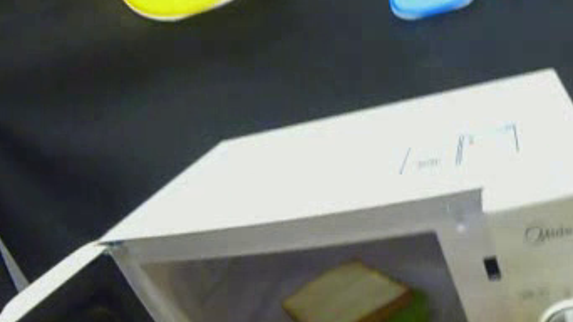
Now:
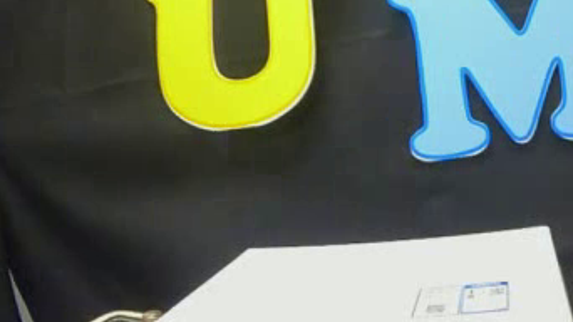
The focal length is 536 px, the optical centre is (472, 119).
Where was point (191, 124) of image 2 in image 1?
[150, 18]
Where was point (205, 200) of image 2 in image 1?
[174, 99]
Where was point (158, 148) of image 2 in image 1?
[120, 56]
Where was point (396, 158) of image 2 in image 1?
[375, 21]
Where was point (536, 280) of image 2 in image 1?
[548, 121]
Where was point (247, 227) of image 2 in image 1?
[219, 120]
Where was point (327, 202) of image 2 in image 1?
[305, 82]
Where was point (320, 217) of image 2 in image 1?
[300, 100]
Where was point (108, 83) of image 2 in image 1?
out of view
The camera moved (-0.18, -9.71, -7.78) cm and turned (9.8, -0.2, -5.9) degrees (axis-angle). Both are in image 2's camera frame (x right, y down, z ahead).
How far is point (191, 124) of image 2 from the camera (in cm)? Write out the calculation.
Match in image 1: (150, 18)
Lens distortion: too large to triangulate
Depth ~ 72.3 cm
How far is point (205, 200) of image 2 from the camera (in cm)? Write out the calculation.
Match in image 1: (174, 99)
Lens distortion: too large to triangulate
Depth ~ 73.6 cm
